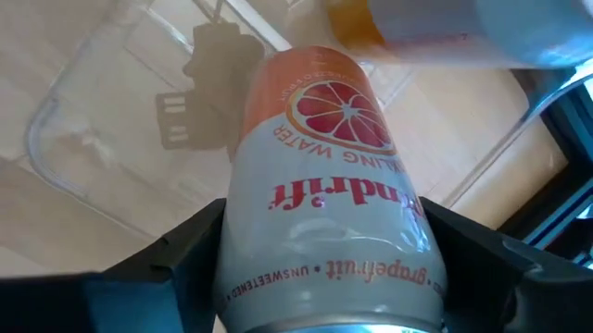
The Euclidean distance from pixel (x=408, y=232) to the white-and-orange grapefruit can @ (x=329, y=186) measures 2.3 centimetres.
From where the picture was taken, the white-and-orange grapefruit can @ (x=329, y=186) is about 8.0 centimetres away.
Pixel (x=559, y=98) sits 19.8 centimetres from the camera.
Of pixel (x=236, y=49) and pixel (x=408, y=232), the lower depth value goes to pixel (x=408, y=232).
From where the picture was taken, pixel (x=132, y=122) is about 16.4 centimetres away.
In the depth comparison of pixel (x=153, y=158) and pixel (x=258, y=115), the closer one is pixel (x=258, y=115).
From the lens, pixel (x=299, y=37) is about 16.6 centimetres away.
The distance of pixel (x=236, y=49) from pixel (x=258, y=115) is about 7.1 centimetres.
